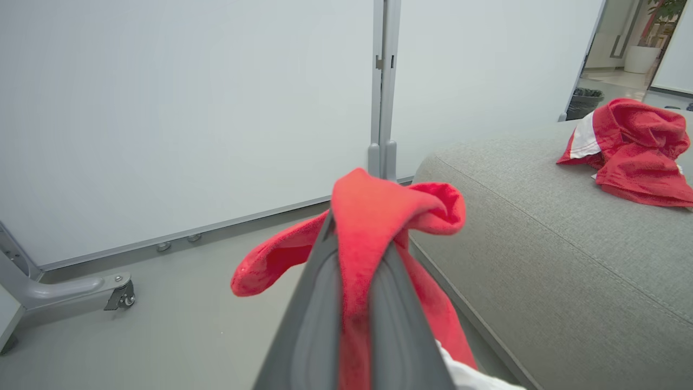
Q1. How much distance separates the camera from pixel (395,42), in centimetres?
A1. 73.2

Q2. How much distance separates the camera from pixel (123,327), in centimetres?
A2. 57.6

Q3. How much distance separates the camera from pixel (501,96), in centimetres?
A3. 98.7

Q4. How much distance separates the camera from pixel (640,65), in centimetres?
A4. 337.9

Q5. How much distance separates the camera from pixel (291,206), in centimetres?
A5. 84.5

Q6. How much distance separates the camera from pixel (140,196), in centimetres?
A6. 64.7

